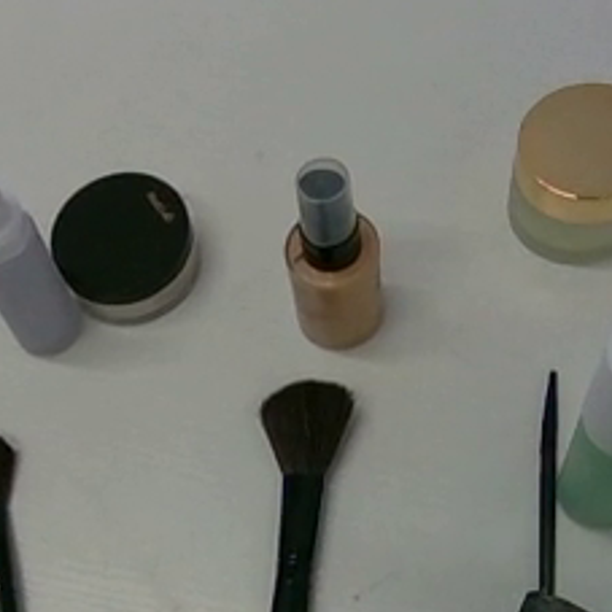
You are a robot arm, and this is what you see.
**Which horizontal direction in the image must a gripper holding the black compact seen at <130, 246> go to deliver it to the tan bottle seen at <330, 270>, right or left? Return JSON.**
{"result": "right"}

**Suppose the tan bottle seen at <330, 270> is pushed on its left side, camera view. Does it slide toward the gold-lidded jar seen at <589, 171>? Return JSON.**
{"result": "yes"}

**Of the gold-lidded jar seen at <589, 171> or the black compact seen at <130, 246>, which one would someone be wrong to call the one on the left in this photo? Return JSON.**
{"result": "the gold-lidded jar"}

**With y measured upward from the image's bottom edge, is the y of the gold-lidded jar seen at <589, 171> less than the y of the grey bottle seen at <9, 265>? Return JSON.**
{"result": "no"}

